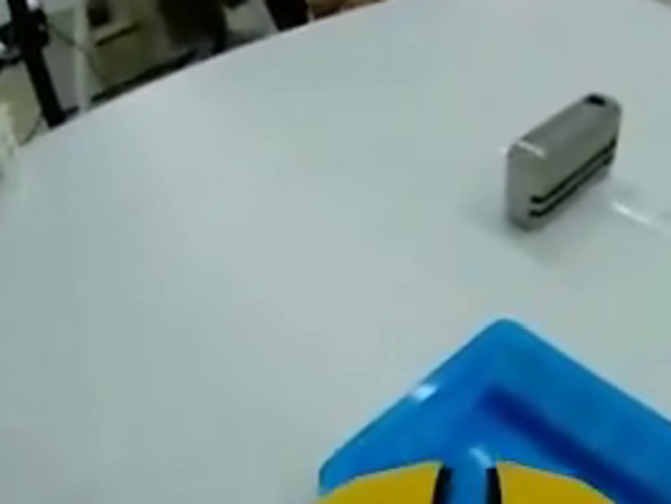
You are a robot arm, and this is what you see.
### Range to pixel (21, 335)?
14.3 in

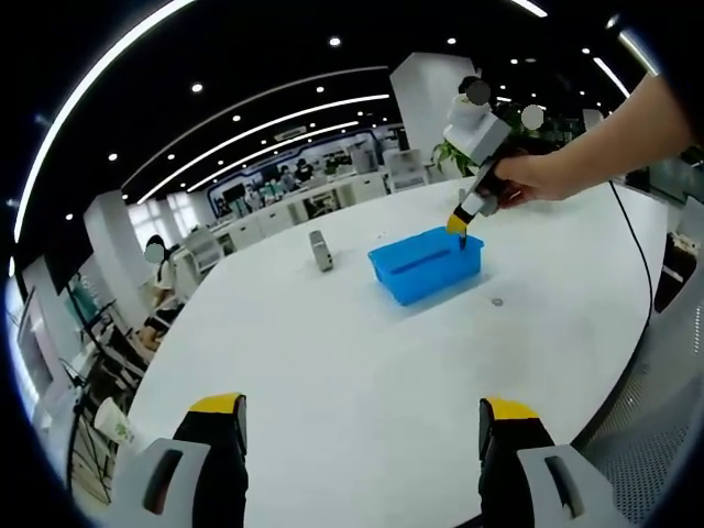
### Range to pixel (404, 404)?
8.1 in

